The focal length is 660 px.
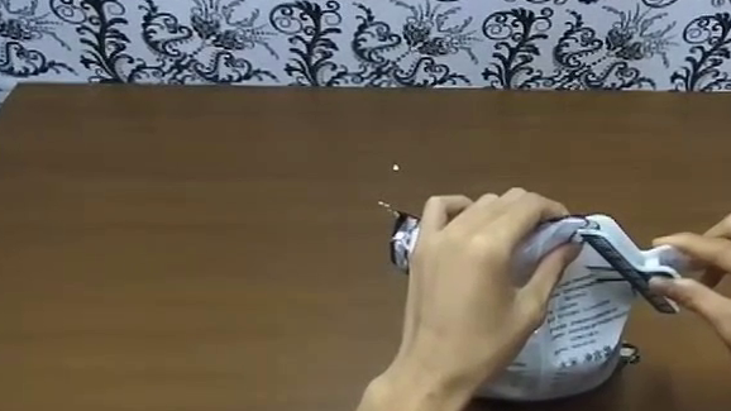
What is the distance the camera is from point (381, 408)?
1.206ft

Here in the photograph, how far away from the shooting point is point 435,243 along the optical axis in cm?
38.8

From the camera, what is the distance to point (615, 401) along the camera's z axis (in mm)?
520

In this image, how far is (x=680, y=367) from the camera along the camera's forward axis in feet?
1.738

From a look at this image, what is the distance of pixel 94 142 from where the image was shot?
34.38 inches

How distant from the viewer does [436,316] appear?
368 mm

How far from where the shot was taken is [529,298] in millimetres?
378

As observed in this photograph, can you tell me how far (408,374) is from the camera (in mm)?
369

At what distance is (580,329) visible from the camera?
0.431 m

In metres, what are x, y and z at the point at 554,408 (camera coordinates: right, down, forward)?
(0.156, 0.170, 0.526)
